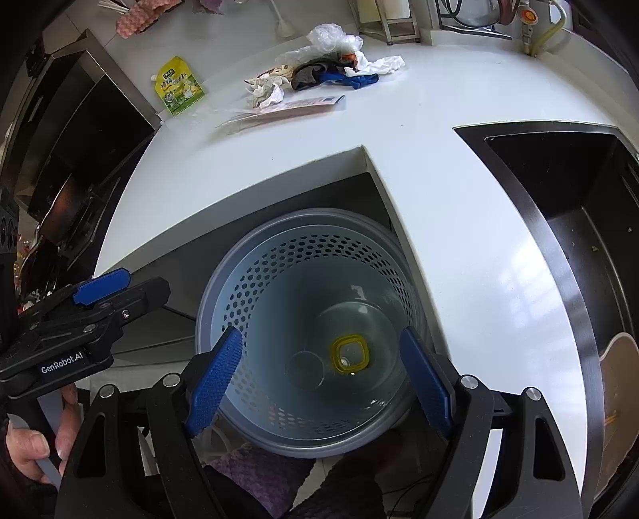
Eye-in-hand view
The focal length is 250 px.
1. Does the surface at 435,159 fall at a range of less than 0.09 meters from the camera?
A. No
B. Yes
A.
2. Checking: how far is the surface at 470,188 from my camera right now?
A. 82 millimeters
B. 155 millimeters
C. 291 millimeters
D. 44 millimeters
B.
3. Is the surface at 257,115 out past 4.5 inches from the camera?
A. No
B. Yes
B.
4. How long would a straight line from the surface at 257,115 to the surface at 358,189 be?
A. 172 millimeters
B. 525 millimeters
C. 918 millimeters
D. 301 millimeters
A.
